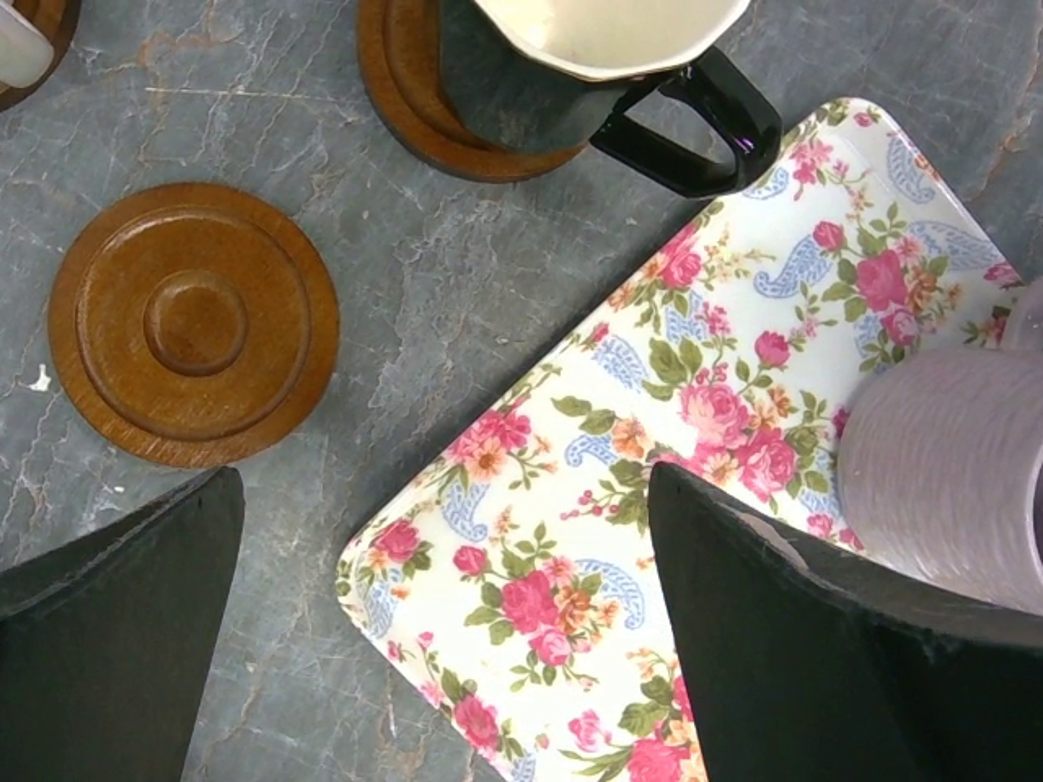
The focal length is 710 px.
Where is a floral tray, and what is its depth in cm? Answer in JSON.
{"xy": [835, 267], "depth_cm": 29.7}
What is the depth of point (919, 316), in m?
0.302
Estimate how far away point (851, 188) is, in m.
0.297
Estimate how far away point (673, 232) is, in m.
0.294
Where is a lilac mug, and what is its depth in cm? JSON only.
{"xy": [985, 448], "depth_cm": 23.2}
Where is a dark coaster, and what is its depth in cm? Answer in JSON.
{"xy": [193, 318], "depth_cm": 27.4}
